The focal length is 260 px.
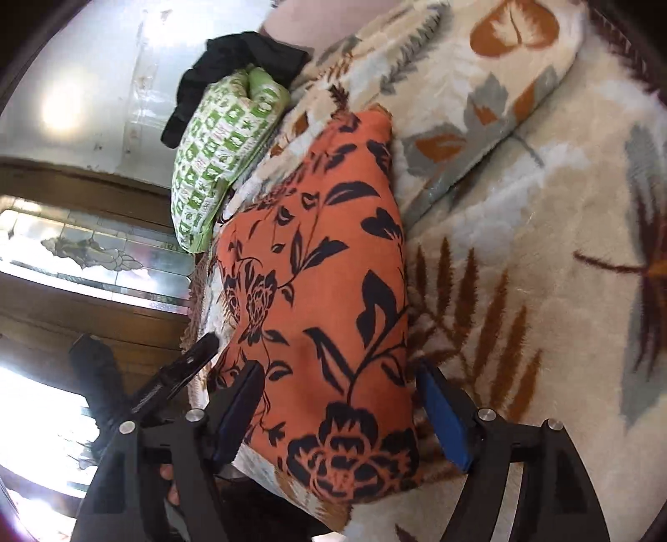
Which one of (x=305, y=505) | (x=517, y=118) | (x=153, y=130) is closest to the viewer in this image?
(x=517, y=118)

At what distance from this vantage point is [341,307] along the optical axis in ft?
0.424

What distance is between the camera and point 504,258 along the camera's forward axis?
0.116 metres

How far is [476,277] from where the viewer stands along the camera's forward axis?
0.420 feet

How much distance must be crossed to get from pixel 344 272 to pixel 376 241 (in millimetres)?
25

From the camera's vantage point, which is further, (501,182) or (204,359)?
(204,359)

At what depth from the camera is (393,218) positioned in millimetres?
146

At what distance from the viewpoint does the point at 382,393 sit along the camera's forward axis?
11.5 centimetres

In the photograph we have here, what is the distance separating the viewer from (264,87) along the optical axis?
0.364 m

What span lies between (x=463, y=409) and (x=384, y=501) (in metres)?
0.120

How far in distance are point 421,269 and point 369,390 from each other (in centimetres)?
8.4

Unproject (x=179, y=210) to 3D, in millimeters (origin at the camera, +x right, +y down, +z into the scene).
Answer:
(-408, -211, 542)

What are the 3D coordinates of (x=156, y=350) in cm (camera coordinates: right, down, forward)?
(-74.3, 23.5, 83.9)

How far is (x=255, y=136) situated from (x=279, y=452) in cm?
51.8

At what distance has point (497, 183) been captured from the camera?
0.123 metres

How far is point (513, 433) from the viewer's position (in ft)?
0.198

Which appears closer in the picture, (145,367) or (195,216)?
(195,216)

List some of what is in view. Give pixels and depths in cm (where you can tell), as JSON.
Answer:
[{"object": "garment", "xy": [329, 284], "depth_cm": 13.5}, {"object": "glass window", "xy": [96, 250]}]
